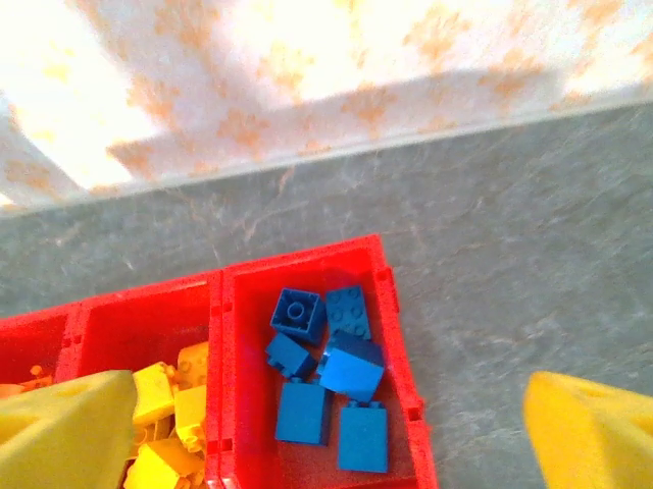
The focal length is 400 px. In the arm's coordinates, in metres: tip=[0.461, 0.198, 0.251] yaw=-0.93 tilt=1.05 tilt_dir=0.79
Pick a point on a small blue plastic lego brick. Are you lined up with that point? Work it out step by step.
Small blue plastic lego brick: pixel (363, 425)
Going straight down, the gripper lands at: (411, 461)
Error right in the picture ≈ -0.026 m
Error up in the picture ≈ 0.020 m
Picture right, in the arm's axes = (cos(yaw), sin(yaw)) = (cos(-0.93), sin(-0.93)) = (0.598, -0.802)
Picture up, in the arm's axes = (-sin(yaw), cos(yaw)) = (0.802, 0.598)
Move = error right * picture right + error up * picture up = -0.026 * (0.598, -0.802) + 0.020 * (0.802, 0.598) = (0.000, 0.033) m
New position = tip + move = (0.461, 0.198) + (0.000, 0.033) = (0.461, 0.231) m
Length of the move = sqrt(0.000^2 + 0.033^2) = 0.033 m
Lined up (within 0.02 m)? 0.033 >= 0.02, so no
